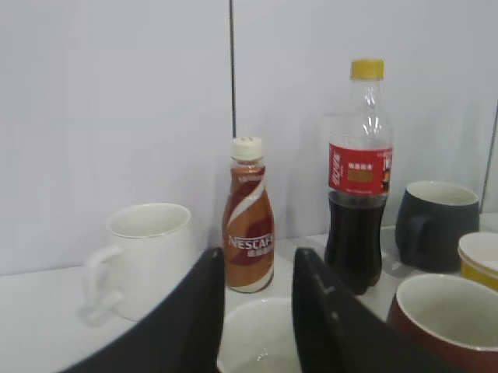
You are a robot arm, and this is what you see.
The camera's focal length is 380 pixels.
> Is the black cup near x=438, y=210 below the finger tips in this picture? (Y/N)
N.
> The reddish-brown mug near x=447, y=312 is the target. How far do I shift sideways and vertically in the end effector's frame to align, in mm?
The gripper should go 147 millimeters to the right and 128 millimeters down.
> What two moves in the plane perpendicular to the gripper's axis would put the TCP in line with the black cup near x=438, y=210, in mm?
To center the black cup near x=438, y=210 on the tool axis, the gripper moves 205 millimeters to the right and 115 millimeters down.
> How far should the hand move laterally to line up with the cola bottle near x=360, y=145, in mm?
My estimate is 101 millimeters to the right.
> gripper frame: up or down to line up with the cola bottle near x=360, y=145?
In the end effector's frame, pointing straight at the cola bottle near x=360, y=145 requires the gripper to move down.
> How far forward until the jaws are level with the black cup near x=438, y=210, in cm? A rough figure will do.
29 centimeters.
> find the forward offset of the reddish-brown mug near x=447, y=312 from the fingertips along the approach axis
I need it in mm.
138 millimeters in the pointing direction.
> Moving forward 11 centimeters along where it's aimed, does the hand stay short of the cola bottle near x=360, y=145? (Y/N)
Y
